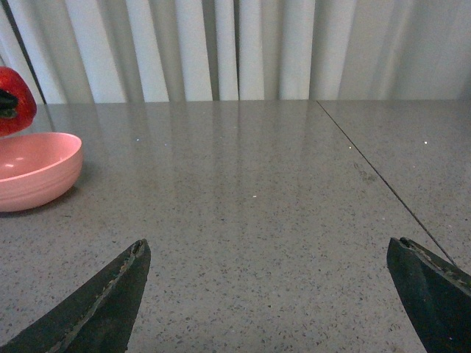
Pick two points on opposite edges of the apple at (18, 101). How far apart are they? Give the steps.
Real size ≈ 6.8 cm
Opposite edges: (18, 74), (18, 131)
Size in pixels = 131 - 74 = 57 px
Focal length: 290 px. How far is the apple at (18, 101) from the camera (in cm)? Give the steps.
Depth = focal length * real size / size in pixels = 290 * 6.8 / 57 = 34.6 cm
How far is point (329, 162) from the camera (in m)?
0.430
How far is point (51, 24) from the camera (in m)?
0.651
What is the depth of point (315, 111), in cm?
64.0
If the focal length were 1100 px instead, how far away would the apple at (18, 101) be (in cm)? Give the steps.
Depth = focal length * real size / size in pixels = 1100 * 6.8 / 57 = 131.2 cm
